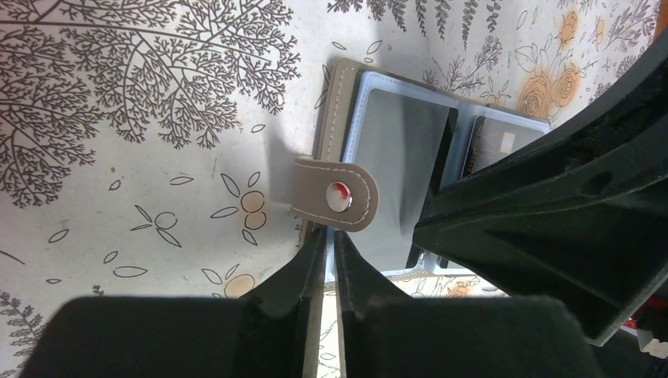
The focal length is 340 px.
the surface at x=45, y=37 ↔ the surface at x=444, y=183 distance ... 16.6 centimetres
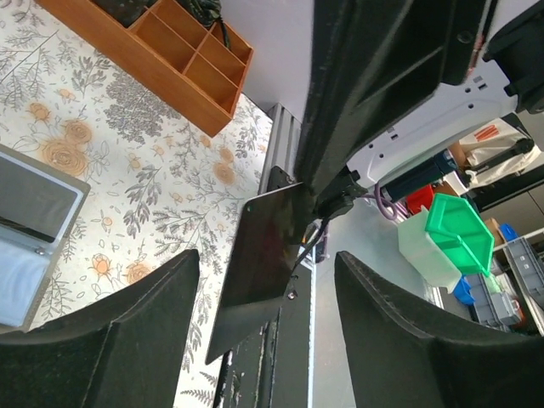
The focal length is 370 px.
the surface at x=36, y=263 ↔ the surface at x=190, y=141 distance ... 27.6 centimetres
